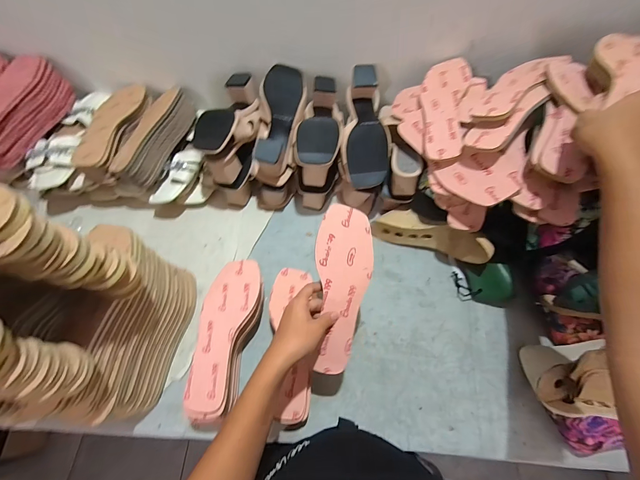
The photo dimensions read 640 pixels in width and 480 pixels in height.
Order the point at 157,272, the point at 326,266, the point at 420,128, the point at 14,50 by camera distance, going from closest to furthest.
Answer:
the point at 326,266 < the point at 157,272 < the point at 420,128 < the point at 14,50

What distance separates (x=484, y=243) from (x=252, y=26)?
28.50 inches

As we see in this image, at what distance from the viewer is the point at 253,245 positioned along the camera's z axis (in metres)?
0.65

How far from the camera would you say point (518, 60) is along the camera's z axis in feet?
2.00

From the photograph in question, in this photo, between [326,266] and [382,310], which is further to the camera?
[382,310]

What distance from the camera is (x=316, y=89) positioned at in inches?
25.23

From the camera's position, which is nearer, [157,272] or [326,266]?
[326,266]

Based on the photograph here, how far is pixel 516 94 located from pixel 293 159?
400 mm

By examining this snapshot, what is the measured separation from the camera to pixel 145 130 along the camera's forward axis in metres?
0.64

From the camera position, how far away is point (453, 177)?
508 millimetres

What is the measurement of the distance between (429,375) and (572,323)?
10.14 inches

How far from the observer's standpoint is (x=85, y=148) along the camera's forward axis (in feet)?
1.93

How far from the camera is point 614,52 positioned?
435mm

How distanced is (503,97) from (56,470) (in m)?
1.73

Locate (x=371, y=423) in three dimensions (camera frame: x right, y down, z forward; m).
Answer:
(0.087, 0.307, 0.503)

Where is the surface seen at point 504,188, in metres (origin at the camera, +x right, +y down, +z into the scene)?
(0.282, -0.079, 0.457)

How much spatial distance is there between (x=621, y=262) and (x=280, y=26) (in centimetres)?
82.3

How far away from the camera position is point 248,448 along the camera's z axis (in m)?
0.33

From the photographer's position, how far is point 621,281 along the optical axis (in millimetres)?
276

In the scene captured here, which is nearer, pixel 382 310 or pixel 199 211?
pixel 382 310

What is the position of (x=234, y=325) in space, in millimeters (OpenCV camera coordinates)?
(-138, 139, 486)

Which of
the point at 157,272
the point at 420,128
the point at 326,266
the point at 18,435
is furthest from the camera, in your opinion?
the point at 18,435

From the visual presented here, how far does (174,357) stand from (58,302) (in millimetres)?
207
